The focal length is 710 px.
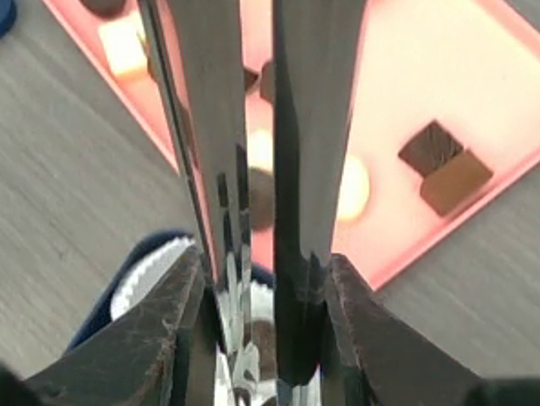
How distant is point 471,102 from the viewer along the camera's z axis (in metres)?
0.411

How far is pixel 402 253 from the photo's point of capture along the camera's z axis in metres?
0.376

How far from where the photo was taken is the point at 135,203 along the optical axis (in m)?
0.394

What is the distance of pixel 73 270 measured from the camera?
1.246 ft

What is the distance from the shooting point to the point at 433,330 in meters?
0.362

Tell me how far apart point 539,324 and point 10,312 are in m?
0.272

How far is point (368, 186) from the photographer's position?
38.0cm

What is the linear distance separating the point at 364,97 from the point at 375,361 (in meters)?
0.343

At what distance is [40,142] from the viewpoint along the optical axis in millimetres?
410

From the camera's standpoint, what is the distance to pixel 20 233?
1.274 ft

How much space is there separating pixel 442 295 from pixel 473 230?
1.62 inches

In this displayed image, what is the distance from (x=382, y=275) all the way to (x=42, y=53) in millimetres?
244

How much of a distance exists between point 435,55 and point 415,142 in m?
0.068

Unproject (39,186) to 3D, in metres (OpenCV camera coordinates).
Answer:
(-0.129, -0.009, 0.399)

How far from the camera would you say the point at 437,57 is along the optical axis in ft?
1.389

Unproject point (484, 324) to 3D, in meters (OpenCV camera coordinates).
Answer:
(0.109, 0.062, 0.362)

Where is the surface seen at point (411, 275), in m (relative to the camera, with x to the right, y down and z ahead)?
(0.074, 0.038, 0.374)

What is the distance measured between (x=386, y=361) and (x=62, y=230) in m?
0.330
